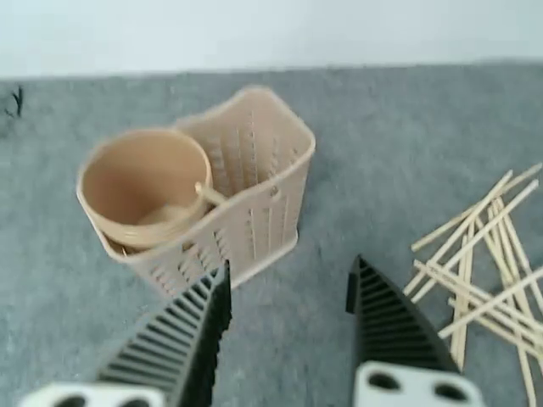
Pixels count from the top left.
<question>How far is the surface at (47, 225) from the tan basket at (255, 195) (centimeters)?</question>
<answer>Approximately 25.5 centimeters.</answer>
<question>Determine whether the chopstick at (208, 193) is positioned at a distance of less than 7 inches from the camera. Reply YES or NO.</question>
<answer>NO.</answer>
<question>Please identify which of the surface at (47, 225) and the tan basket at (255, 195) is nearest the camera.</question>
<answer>The tan basket at (255, 195).</answer>
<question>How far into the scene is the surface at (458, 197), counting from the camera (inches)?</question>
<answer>Approximately 15.3 inches.</answer>
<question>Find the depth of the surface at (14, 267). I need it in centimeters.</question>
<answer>Approximately 36.5 centimeters.</answer>
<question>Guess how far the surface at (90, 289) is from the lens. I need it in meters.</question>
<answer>Approximately 0.355 meters.</answer>
